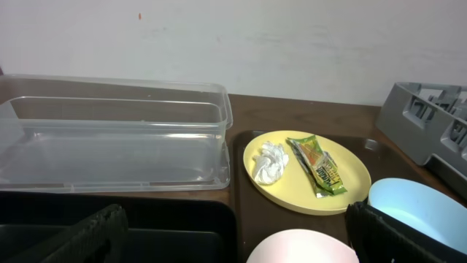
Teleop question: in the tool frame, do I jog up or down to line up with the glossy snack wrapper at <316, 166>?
down
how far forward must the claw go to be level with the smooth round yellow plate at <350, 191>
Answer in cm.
18.8cm
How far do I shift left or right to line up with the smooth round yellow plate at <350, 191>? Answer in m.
right by 0.161m
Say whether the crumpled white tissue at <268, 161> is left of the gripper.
no
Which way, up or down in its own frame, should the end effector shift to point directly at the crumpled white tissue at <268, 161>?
down
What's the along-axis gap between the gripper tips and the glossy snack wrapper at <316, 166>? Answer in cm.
22.7cm
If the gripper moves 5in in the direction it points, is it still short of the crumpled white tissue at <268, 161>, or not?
yes
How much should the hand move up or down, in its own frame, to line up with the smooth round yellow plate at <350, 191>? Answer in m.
down by 0.147m
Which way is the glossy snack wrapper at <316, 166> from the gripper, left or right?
right
